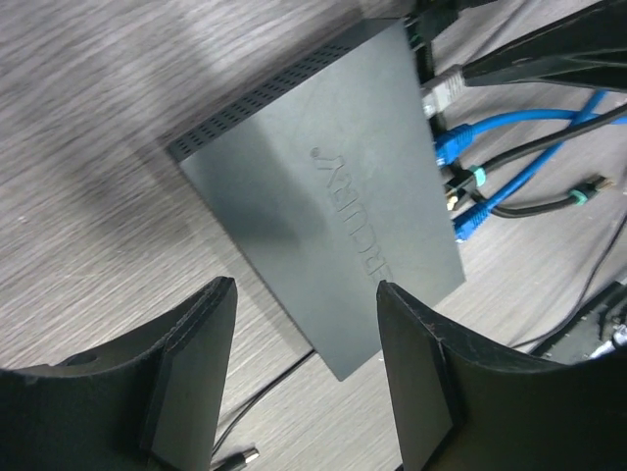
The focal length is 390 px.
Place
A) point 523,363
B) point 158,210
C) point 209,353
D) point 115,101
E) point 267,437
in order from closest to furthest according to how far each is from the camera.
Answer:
1. point 523,363
2. point 209,353
3. point 115,101
4. point 158,210
5. point 267,437

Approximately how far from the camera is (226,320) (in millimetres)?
133

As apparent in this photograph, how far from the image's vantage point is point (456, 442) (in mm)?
72

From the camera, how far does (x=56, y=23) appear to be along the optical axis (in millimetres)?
115

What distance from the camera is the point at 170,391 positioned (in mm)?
80

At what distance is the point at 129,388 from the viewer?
2.43 inches

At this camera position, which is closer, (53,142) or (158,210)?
(53,142)

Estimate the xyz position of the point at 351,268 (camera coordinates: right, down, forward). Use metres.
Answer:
(0.018, 0.015, 0.186)

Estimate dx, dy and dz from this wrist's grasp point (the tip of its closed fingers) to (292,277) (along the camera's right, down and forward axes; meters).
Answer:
(-0.006, -0.001, 0.021)

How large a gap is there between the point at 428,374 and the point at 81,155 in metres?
0.13

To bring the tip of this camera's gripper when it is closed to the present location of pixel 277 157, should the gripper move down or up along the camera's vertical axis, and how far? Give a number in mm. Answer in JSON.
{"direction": "up", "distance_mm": 48}

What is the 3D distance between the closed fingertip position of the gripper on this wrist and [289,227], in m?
0.03

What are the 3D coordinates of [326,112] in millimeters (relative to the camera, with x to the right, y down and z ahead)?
(5, -47, 143)

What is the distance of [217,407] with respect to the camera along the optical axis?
0.12 m

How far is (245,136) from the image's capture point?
0.13m

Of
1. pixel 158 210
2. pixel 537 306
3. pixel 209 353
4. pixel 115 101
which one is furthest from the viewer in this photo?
pixel 537 306

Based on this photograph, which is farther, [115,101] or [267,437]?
[267,437]

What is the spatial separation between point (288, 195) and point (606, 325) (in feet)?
1.71

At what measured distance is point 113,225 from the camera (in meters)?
0.15

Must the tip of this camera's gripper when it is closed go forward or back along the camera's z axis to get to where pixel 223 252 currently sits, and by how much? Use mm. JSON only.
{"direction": "forward", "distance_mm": 30}

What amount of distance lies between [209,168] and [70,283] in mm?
76

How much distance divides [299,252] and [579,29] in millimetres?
123

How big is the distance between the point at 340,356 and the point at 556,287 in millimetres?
285

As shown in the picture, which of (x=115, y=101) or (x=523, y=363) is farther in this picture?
(x=115, y=101)

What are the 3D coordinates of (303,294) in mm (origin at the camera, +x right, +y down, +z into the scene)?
(-5, 26, 178)

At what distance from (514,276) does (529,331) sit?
107 mm

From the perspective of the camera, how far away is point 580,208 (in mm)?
331
